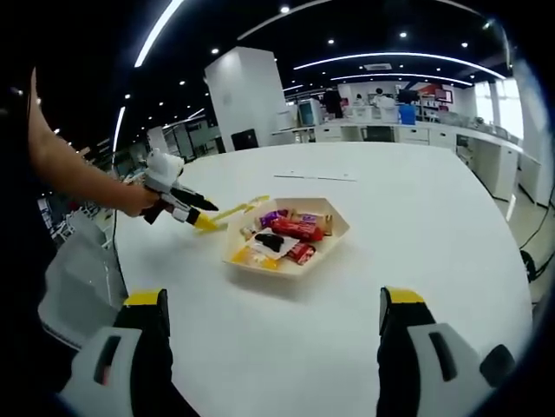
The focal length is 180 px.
**Range to point column 173, row 287?**
0.264 metres.

**How far is point column 149, row 186 from where the picture was taken?**
0.298 metres.

**I need to know which of point column 280, row 129 and point column 355, row 333 is farther from the camera.**
Point column 280, row 129.

